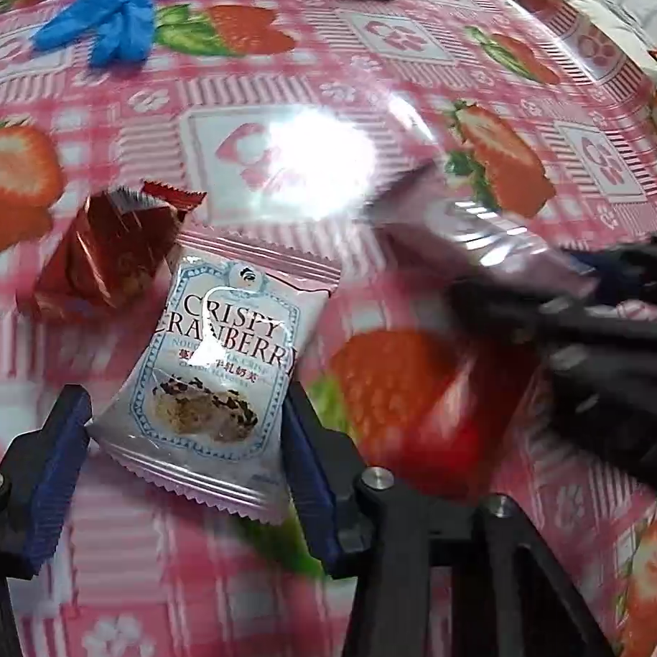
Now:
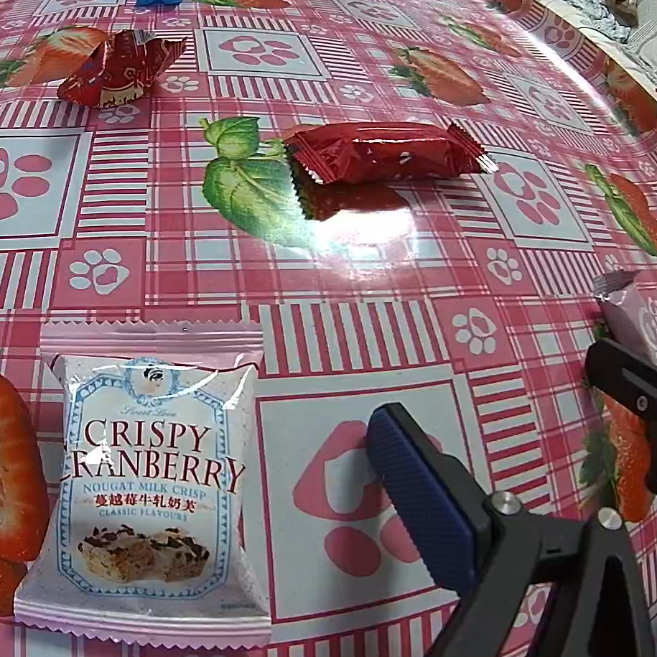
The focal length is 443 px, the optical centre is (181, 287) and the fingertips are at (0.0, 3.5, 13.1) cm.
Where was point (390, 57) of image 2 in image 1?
[439, 130]
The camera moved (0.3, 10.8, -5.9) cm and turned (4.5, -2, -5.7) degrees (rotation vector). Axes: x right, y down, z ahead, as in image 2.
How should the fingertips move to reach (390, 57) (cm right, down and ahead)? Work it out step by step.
In image 1: (439, 130)
Lens distortion: too large to triangulate
Depth by eye ≈ 24.9 cm
Right of the camera ≈ 14.4 cm
Down from the camera ≈ -15.8 cm
Offset = (right, down, depth) - fingertips = (14.4, -15.8, 24.9) - (0.0, 3.5, 13.1) = (14.4, -19.3, 11.8) cm
If I closed now, would that point be between the fingertips? no
